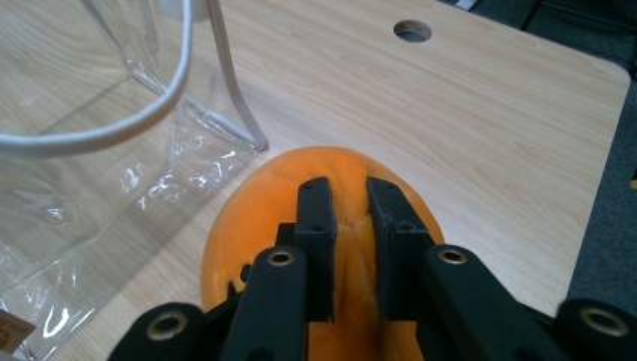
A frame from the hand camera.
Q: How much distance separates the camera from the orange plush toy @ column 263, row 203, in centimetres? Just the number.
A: 12.6
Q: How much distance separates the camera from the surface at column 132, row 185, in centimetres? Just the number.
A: 30.1
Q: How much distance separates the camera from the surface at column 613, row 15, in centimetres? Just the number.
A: 152.7
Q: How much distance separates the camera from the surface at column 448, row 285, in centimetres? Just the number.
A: 6.2
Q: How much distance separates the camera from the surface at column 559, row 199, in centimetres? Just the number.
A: 29.7
